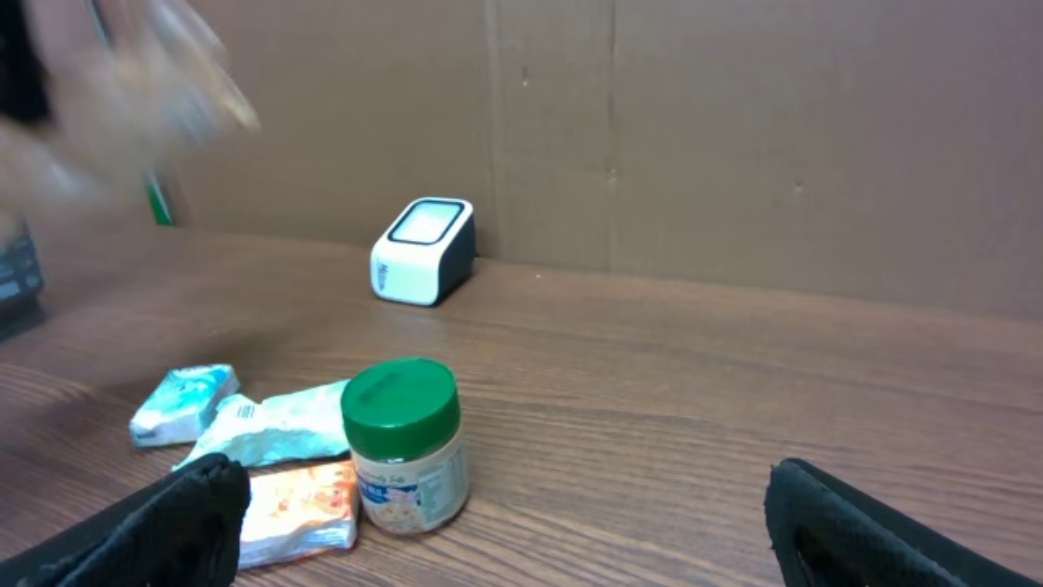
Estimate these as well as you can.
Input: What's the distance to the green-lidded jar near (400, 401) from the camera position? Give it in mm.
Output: 292
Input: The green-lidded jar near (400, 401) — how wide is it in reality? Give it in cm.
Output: 6.0
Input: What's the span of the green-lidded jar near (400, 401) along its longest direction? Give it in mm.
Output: 100
